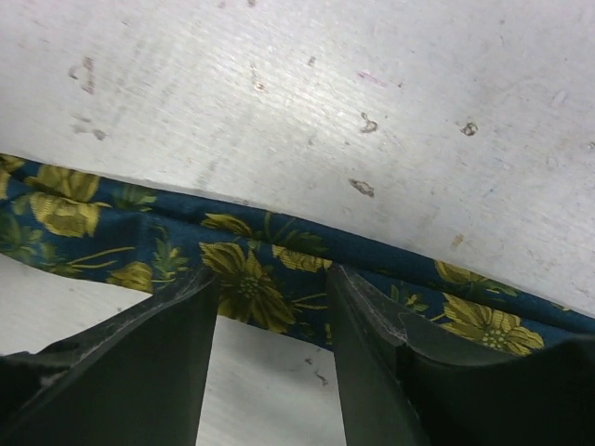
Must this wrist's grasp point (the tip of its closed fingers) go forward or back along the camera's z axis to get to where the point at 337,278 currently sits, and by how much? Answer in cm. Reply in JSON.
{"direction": "back", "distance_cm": 2.1}

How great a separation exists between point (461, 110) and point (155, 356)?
0.444ft

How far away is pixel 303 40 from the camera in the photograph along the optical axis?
0.503 feet

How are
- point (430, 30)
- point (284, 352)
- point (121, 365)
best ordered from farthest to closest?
point (284, 352), point (430, 30), point (121, 365)

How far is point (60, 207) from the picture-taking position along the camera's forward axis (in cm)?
16.4

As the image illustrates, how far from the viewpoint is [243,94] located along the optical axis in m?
0.158

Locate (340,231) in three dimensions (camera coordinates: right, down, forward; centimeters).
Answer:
(1.7, 0.4, 16.1)

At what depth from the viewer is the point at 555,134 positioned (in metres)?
0.152

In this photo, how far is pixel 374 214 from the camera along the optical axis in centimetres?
16.0

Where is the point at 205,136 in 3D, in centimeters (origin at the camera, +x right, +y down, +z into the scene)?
(-3.7, -3.5, 16.1)

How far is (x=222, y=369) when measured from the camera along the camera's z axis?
0.174 m

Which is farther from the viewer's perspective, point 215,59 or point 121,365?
point 215,59

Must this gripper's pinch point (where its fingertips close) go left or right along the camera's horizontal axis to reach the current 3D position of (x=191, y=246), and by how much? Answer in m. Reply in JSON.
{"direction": "left", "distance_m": 0.033}

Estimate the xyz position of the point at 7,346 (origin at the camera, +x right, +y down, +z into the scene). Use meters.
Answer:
(-0.135, 0.058, 0.180)

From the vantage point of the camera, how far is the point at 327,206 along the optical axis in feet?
0.528

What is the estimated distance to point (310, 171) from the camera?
16.0 centimetres

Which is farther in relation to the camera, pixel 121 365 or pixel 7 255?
pixel 7 255

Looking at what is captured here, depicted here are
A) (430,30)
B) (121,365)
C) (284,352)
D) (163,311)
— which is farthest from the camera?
(284,352)

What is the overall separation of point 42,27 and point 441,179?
0.565ft

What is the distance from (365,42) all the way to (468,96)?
43mm

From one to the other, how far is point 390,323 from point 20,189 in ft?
0.533

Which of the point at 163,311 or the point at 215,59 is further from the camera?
the point at 215,59

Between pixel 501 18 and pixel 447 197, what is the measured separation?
6.7 centimetres

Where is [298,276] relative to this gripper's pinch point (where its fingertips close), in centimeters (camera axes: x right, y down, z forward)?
(1.0, 0.3, 1.1)

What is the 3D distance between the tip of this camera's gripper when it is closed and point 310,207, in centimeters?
3.1

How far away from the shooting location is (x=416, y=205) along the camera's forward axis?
15.9 cm
